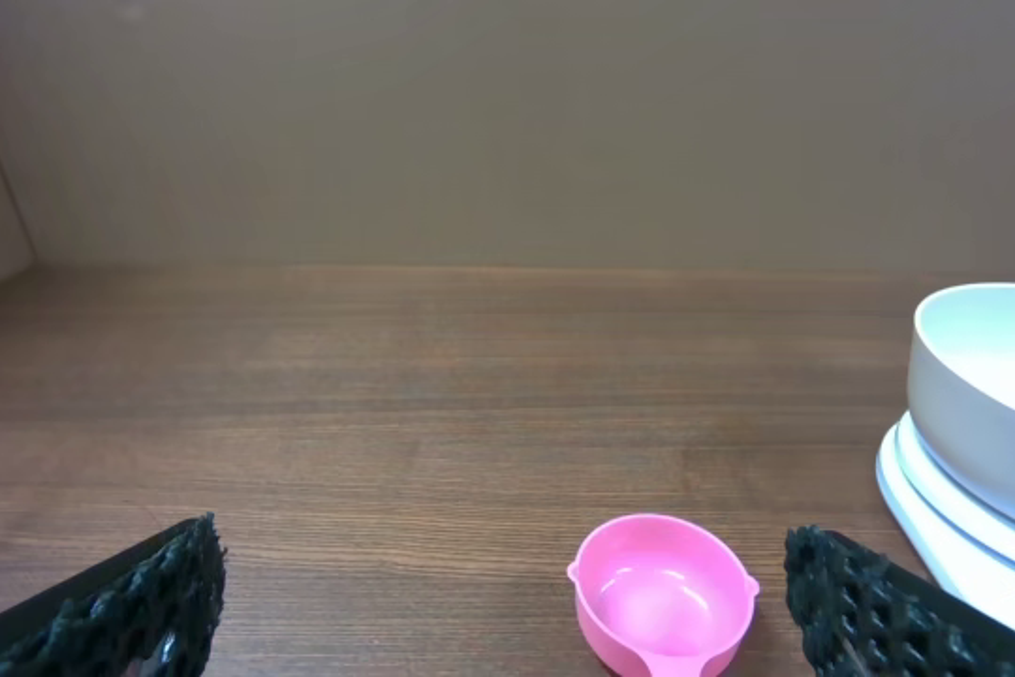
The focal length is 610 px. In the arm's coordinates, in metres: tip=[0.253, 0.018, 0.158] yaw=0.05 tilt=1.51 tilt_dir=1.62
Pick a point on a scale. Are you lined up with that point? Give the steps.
Scale: pixel (970, 518)
Spot straight below the gripper: below the picture
Offset right in the picture ~ 0.208 m
Offset up in the picture ~ 0.137 m
Picture right, in the arm's axes = (cos(yaw), sin(yaw)) = (cos(0.05), sin(0.05)) = (0.999, 0.050)
Picture up, in the arm's axes = (-sin(yaw), cos(yaw)) = (-0.050, 0.999)
Move = offset right * picture right + offset up * picture up = 0.208 * (0.999, 0.050) + 0.137 * (-0.050, 0.999) = (0.201, 0.147) m
Goal = tip + move = (0.253, 0.018) + (0.201, 0.147) = (0.454, 0.165) m
Length of the move = sqrt(0.201**2 + 0.147**2) = 0.249 m
Lined up (within 0.02 m)? 0.249 >= 0.02, so no
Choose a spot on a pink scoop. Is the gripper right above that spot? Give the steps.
Pink scoop: pixel (662, 593)
Spot straight below the gripper: below the picture
Offset right in the picture ~ 0.063 m
Offset up in the picture ~ 0.117 m
Picture right, in the arm's axes = (cos(yaw), sin(yaw)) = (cos(0.05), sin(0.05)) = (0.999, 0.050)
Picture up, in the arm's axes = (-sin(yaw), cos(yaw)) = (-0.050, 0.999)
Move = offset right * picture right + offset up * picture up = 0.063 * (0.999, 0.050) + 0.117 * (-0.050, 0.999) = (0.057, 0.120) m
Goal = tip + move = (0.253, 0.018) + (0.057, 0.120) = (0.310, 0.138) m
Length of the move = sqrt(0.057**2 + 0.120**2) = 0.133 m
Lined up (within 0.02 m)? 0.133 >= 0.02, so no
